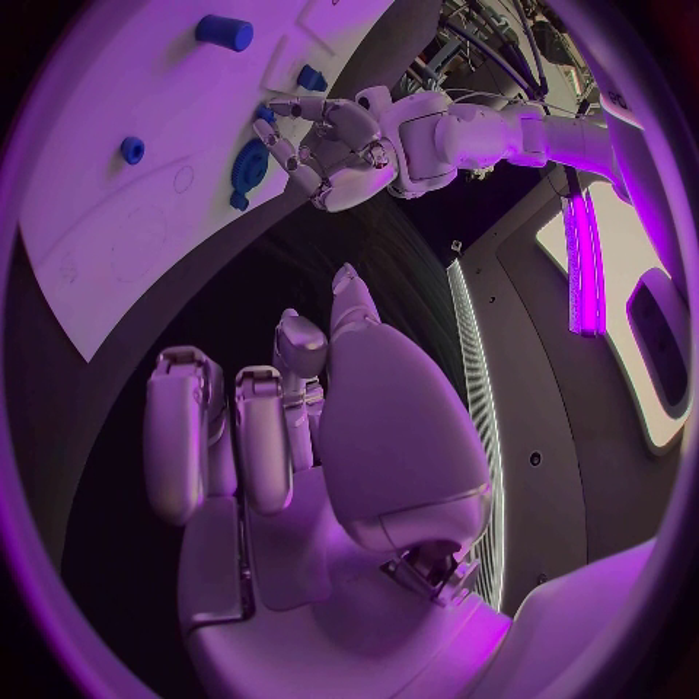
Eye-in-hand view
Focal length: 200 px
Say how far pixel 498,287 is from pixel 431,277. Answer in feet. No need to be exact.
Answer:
Looks like 3 feet.
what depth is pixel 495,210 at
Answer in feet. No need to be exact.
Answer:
About 8 feet.
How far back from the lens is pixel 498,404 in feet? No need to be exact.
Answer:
The depth is 5 feet.
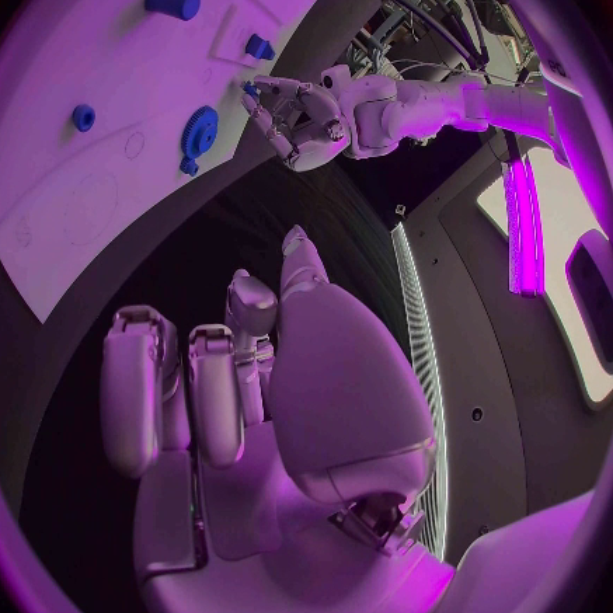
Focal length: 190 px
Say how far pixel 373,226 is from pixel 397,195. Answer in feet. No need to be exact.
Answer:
Looks like 3 feet.
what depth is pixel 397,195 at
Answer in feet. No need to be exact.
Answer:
About 9 feet.
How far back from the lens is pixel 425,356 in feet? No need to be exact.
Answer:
The depth is 6 feet.
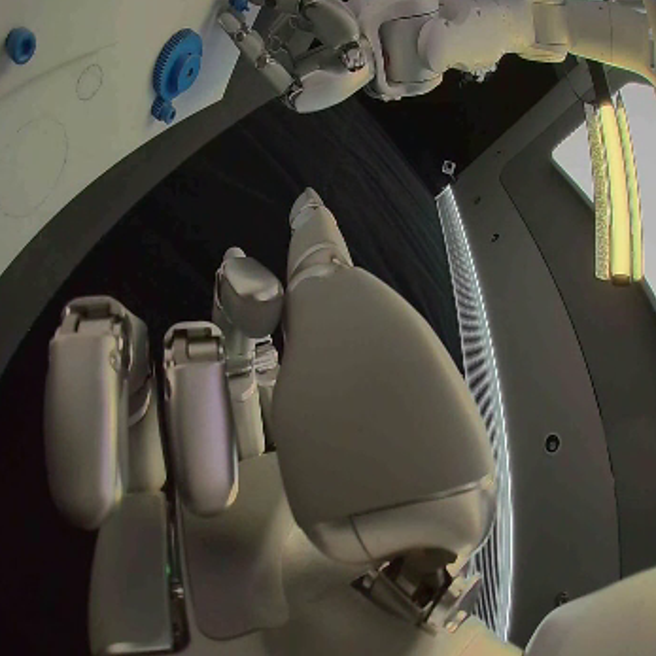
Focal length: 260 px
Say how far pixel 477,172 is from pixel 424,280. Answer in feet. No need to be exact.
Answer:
Looks like 6 feet.
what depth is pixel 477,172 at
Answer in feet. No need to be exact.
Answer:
About 8 feet.
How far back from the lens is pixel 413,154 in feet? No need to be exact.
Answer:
The depth is 9 feet.
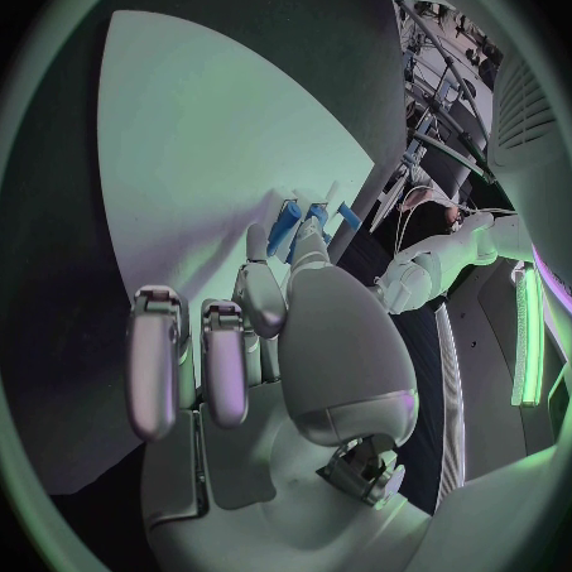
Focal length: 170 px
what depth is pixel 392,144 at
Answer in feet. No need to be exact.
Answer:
About 1 foot.
